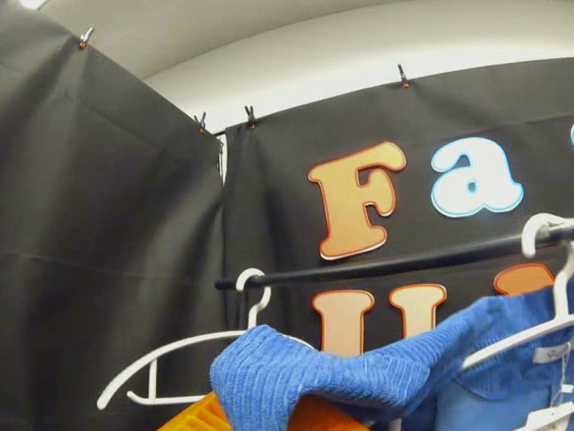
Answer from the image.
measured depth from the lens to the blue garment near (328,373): 0.105 m
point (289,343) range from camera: 0.123 m
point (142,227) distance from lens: 0.730 m
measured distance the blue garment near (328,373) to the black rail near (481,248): 0.200 m
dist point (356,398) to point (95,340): 0.622 m
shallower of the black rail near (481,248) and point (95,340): the black rail near (481,248)
